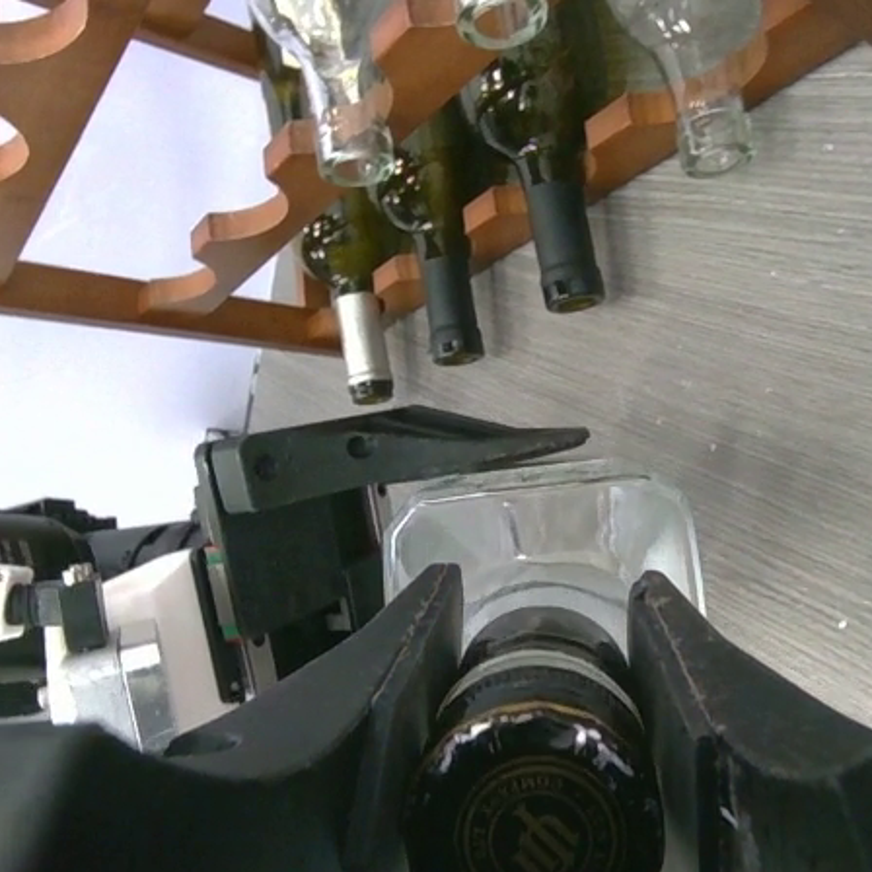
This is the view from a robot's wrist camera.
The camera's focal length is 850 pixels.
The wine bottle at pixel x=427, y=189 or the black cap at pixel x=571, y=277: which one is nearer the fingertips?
black cap
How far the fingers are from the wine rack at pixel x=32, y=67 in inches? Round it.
11
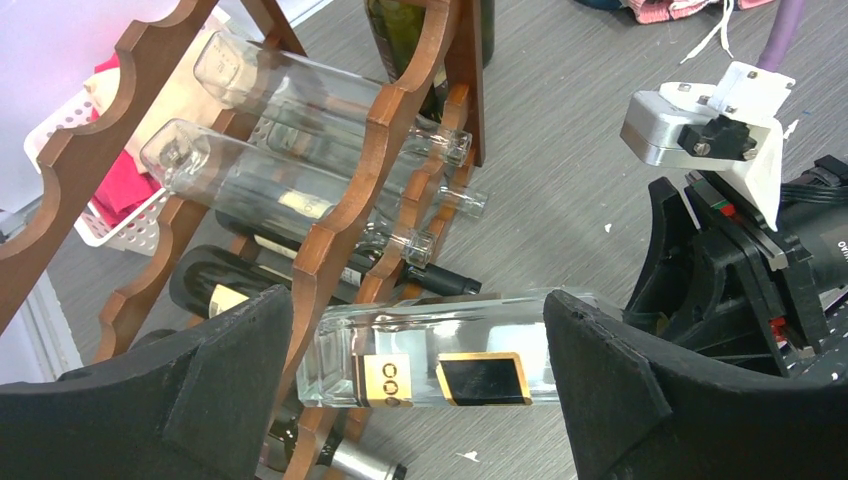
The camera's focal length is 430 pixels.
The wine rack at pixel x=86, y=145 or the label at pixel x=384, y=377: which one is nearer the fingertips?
label
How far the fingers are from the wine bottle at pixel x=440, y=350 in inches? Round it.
5
